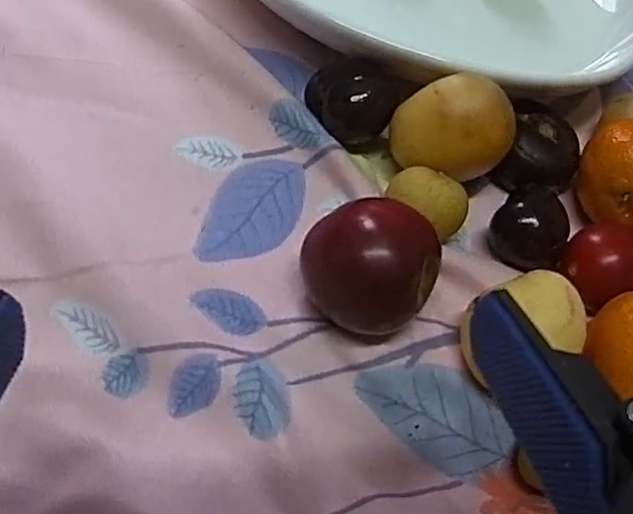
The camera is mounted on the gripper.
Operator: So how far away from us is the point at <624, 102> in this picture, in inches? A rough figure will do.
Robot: 9 inches.
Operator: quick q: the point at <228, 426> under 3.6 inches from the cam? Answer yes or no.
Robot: No.
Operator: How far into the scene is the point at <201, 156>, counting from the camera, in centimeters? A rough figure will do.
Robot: 20 centimeters.
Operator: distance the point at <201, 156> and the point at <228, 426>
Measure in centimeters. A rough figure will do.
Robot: 10 centimeters.
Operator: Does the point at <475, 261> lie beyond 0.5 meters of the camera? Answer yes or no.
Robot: No.
